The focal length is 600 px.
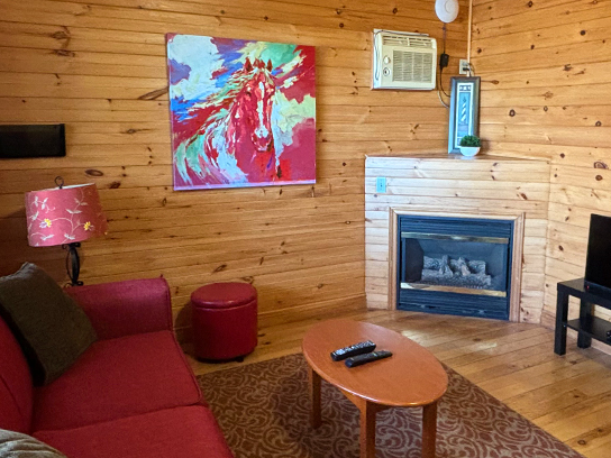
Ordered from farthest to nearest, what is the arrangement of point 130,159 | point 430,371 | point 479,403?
point 130,159 > point 479,403 > point 430,371

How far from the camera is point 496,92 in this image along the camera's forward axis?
4.43m

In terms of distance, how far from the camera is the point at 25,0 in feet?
10.7

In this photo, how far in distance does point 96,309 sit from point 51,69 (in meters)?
1.42

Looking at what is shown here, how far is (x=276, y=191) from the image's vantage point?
4.08 meters

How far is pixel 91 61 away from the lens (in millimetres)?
3439

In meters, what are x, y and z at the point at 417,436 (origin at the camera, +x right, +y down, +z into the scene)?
(0.52, 0.96, 2.71)

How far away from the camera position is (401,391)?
224 centimetres

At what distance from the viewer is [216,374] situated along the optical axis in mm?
3404

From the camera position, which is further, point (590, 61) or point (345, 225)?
point (345, 225)

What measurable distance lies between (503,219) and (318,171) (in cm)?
132

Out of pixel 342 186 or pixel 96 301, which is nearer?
pixel 96 301

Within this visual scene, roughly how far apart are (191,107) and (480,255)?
7.30ft

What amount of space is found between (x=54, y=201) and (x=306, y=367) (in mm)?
1617

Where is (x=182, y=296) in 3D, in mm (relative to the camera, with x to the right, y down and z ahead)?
(-786, 442, 3867)

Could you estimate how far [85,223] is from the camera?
293 centimetres

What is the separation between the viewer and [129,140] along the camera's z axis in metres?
3.59

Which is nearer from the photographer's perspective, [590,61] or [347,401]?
[347,401]

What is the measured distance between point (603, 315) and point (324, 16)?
261 cm

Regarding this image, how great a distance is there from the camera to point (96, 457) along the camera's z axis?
1.76 m

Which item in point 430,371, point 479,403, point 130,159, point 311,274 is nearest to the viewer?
point 430,371

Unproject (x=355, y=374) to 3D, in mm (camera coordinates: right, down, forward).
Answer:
(203, 589, 2393)

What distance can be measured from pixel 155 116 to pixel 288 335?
1611 millimetres
